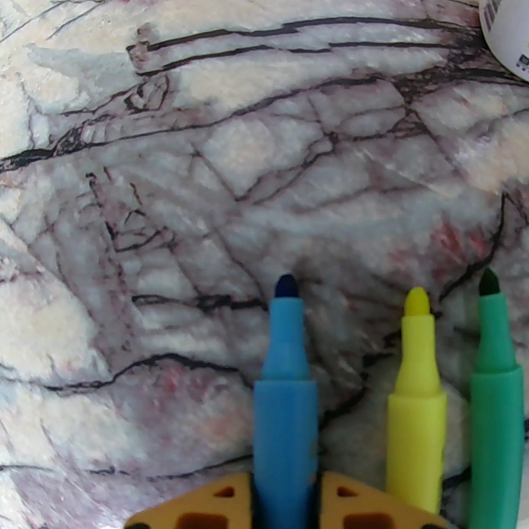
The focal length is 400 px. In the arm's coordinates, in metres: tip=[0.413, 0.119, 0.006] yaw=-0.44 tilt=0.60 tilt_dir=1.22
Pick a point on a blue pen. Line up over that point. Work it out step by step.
Blue pen: at (286, 369)
Going straight down, the gripper lands at: (296, 459)
Error right in the image ≈ -0.003 m
Error up in the image ≈ 0.024 m
Image right, in the arm's axes = (cos(yaw), sin(yaw)) = (cos(-0.44), sin(-0.44)) = (0.905, -0.426)
Image up, in the arm's axes = (-sin(yaw), cos(yaw)) = (0.426, 0.905)
Move = error right × image right + error up × image up = -0.003 × (0.905, -0.426) + 0.024 × (0.426, 0.905) = (0.008, 0.023) m
Target = tip + move = (0.413, 0.119) + (0.008, 0.023) = (0.421, 0.142) m
Length of the move = √(0.008² + 0.023²) = 0.024 m
Already lined up (within 0.02 m)? 0.024 ≥ 0.02, so no
